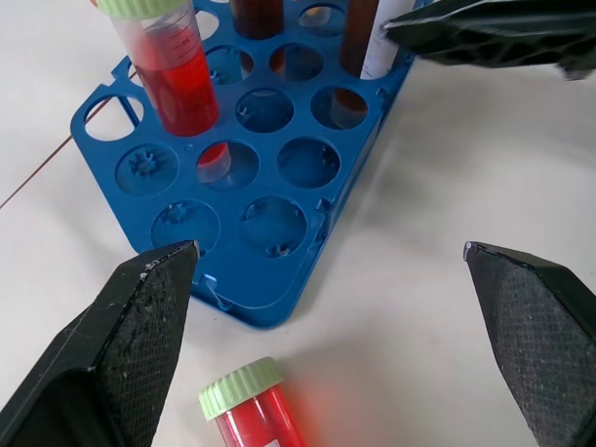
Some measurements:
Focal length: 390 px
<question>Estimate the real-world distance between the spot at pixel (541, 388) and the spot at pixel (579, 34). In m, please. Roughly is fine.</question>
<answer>0.12 m</answer>
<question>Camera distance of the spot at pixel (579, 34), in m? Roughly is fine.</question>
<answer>0.12 m</answer>
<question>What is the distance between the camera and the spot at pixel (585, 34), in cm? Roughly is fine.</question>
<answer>12 cm</answer>
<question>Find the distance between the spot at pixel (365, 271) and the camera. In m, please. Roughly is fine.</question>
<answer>0.20 m</answer>
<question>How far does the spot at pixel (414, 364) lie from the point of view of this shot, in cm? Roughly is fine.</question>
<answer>17 cm</answer>
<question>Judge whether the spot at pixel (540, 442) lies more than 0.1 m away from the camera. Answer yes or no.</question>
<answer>no</answer>
